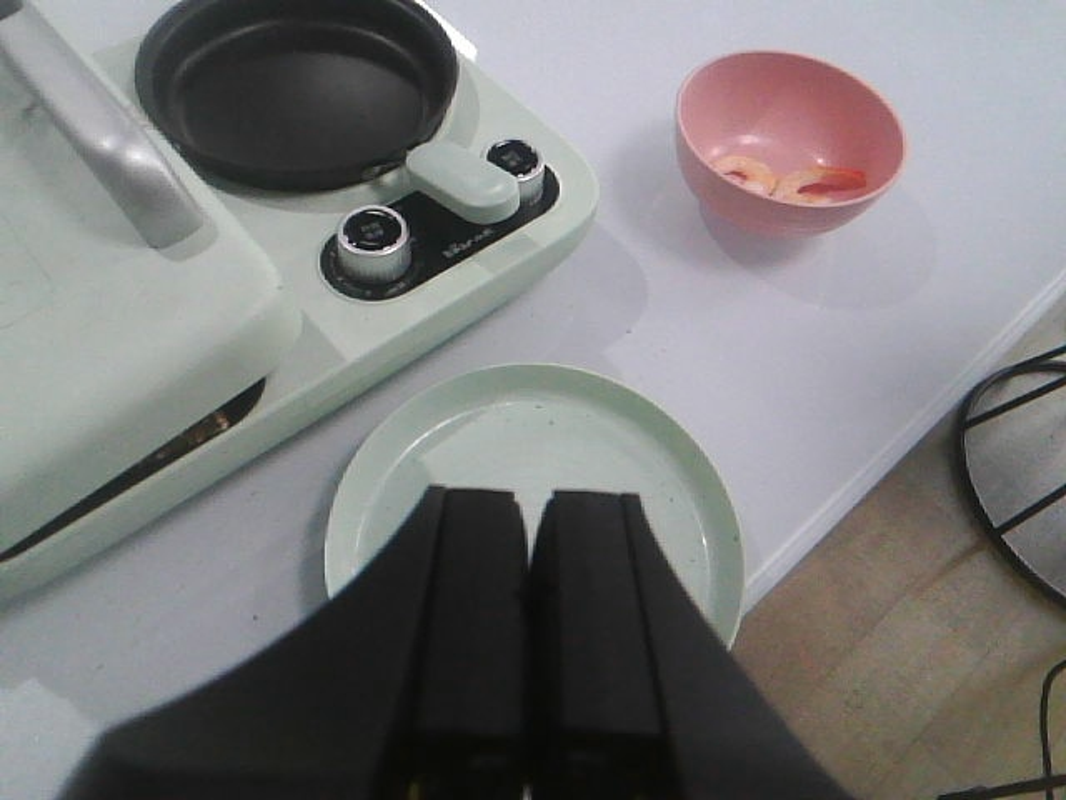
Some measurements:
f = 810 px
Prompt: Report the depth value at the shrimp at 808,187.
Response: I'd say 51.1 centimeters.

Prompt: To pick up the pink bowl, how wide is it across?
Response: It's about 13.4 centimeters across.

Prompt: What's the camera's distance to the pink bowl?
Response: Depth: 52.5 centimeters.

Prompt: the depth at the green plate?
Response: About 40.9 centimeters.

